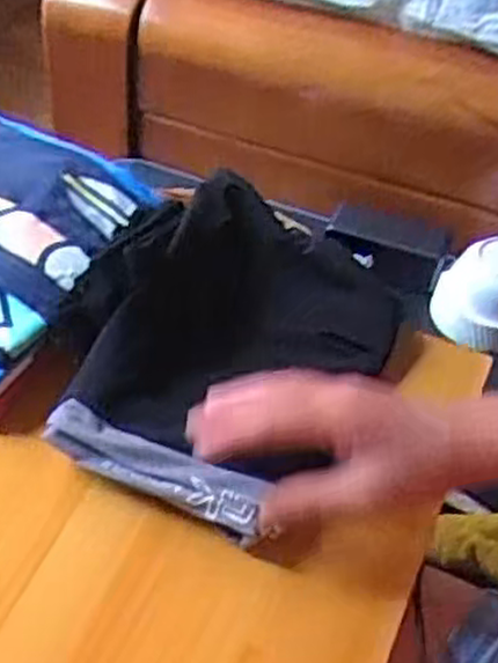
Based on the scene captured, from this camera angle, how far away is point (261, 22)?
40.23 inches

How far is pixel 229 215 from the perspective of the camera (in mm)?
639

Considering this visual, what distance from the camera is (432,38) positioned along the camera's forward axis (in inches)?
38.30

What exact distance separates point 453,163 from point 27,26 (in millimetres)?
1017

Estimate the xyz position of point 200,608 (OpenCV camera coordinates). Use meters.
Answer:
(-0.028, 0.164, 0.483)

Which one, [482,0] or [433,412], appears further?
[482,0]

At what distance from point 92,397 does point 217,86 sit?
58.4cm

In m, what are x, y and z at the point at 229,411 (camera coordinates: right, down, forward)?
(-0.012, 0.048, 0.500)

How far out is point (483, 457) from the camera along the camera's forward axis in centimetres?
47.2

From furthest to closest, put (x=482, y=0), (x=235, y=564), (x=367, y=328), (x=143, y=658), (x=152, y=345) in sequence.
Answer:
(x=482, y=0) > (x=367, y=328) > (x=152, y=345) > (x=235, y=564) > (x=143, y=658)

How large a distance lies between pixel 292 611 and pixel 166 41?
0.731 meters

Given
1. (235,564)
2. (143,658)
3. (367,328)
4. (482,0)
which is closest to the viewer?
(143,658)

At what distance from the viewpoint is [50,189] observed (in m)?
0.662

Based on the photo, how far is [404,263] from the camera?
96.5cm

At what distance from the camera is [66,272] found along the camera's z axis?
60.5 centimetres

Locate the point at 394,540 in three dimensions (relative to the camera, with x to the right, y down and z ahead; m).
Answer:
(0.092, 0.134, 0.533)

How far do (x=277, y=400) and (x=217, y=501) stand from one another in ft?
0.237

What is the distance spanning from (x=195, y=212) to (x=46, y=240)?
109 mm

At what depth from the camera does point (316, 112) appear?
3.281 feet

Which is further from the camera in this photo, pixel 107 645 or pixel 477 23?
pixel 477 23

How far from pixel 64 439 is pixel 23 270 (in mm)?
138

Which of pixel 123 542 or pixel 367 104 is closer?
pixel 123 542

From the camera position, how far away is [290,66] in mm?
999
